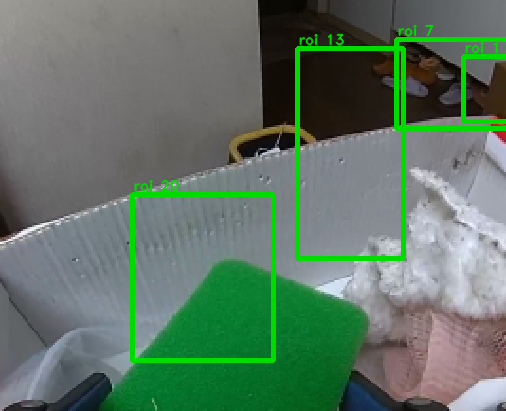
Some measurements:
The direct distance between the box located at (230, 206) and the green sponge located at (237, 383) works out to 9.0 cm.
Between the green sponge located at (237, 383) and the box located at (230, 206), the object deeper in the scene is the box.
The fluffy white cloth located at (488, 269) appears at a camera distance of 15.7 cm.
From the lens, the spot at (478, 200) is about 25.1 cm away.
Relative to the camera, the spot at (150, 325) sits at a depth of 22.7 cm.
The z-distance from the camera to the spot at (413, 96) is 197.2 cm.
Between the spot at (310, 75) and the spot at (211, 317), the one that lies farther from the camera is the spot at (310, 75).
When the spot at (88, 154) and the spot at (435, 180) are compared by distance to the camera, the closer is the spot at (435, 180).
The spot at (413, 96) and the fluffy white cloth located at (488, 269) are 202.7 cm apart.
